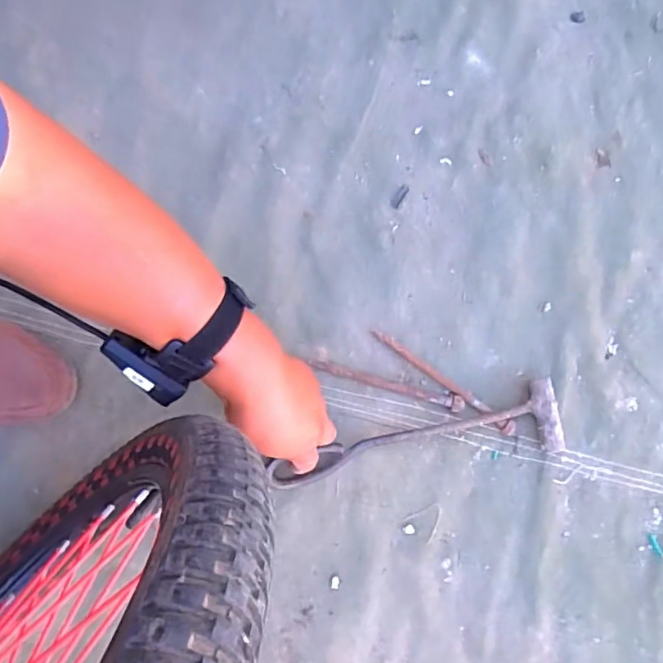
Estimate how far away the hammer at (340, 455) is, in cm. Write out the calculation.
Edge pixels: (271, 464), (564, 431)
Real size parallel to the image plane ~ 29.9 cm
Apparent size = sqrt((564 - 271)**2 + (464 - 431)**2) = 295 px
Focal length ~ 550 px
Depth = focal length * real size / apparent size = 550 * 29.9 / 295 = 55.7 cm
